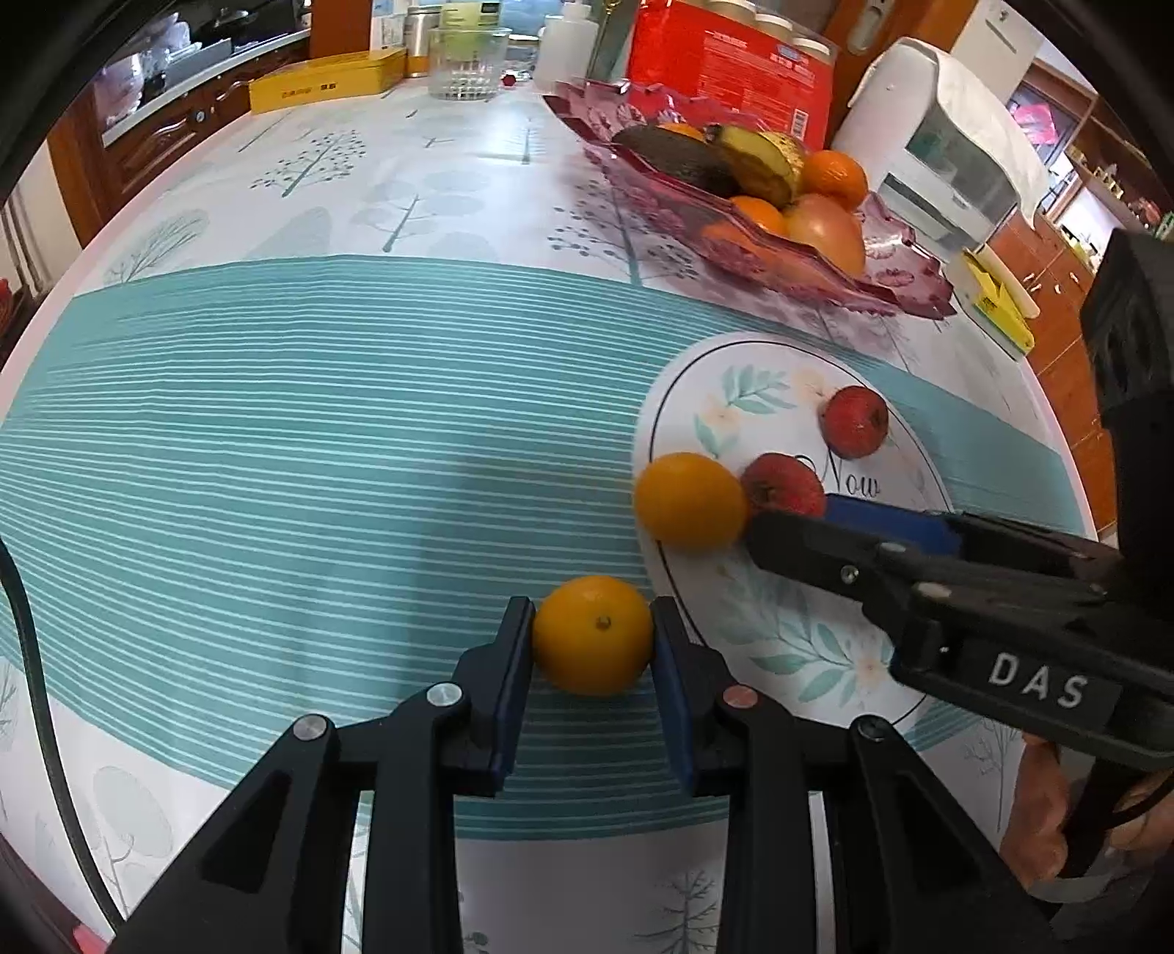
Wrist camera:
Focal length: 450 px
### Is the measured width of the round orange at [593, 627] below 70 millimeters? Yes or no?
yes

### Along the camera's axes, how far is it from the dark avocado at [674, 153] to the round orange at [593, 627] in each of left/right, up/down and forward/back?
left: 48 millimeters, down: 219 millimeters and back: 92 millimeters

